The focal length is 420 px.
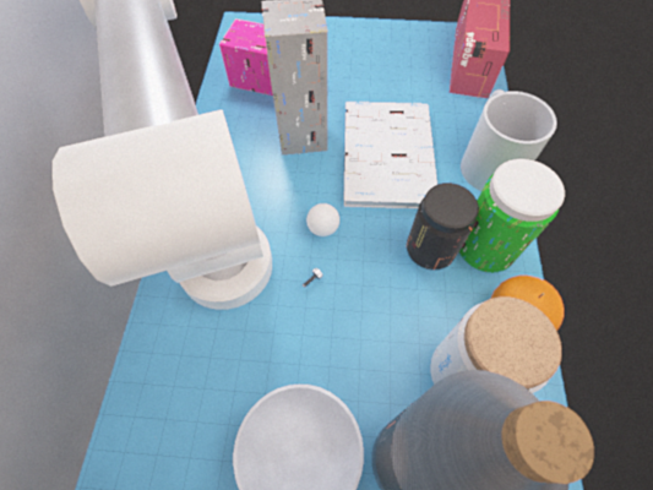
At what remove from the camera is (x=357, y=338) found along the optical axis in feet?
1.658

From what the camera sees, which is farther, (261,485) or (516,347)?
(261,485)

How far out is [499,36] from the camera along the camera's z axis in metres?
0.631

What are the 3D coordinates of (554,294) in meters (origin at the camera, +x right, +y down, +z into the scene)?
(0.247, 0.054, 0.462)

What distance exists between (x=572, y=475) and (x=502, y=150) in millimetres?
439

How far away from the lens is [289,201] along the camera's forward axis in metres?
0.598

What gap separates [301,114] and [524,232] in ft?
1.040

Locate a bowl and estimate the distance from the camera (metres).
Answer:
(298, 457), 0.442 metres

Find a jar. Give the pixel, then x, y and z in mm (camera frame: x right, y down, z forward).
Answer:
[441, 226], at (124, -21, 456)

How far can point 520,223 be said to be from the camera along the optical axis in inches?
17.31

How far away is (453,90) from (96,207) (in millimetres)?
620

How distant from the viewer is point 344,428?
43.9 centimetres

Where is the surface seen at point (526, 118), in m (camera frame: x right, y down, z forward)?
(0.271, -0.172, 0.574)

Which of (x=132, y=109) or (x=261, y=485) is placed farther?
(x=261, y=485)

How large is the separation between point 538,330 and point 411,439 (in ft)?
0.618

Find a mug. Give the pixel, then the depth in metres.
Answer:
(512,123), 0.592 metres

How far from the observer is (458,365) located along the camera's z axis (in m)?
0.387

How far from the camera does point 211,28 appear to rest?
1.769 meters

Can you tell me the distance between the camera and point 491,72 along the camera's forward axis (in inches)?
25.65

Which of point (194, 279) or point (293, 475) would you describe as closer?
point (293, 475)
